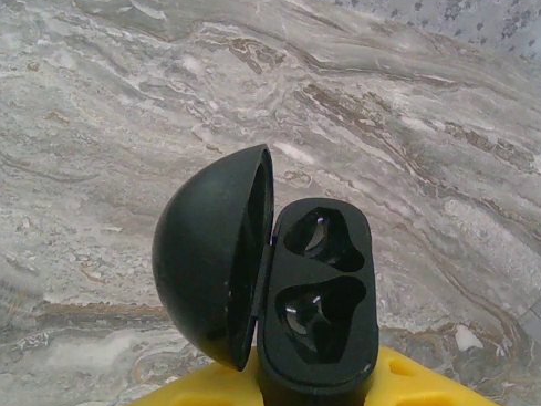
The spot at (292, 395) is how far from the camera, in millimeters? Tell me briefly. Maybe 66 mm.
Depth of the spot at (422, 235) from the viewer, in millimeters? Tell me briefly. I'd estimate 332 mm.
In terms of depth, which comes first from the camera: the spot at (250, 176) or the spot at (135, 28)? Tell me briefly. It looks like the spot at (250, 176) is nearer.
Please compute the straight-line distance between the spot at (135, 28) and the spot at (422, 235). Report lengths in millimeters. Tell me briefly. The distance is about 281 mm.
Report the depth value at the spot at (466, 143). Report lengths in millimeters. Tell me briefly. I'd estimate 445 mm.
